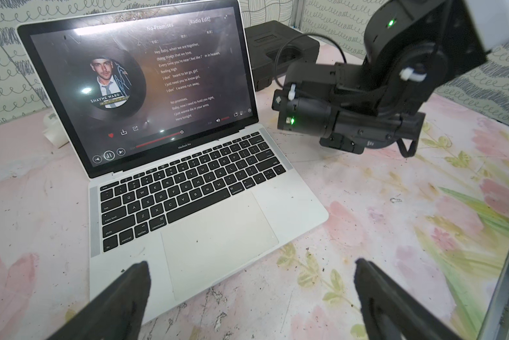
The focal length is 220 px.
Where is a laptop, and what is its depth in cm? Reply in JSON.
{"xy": [201, 197], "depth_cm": 32.8}
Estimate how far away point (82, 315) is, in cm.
6.7
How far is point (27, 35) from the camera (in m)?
0.271
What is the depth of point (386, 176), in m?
0.370
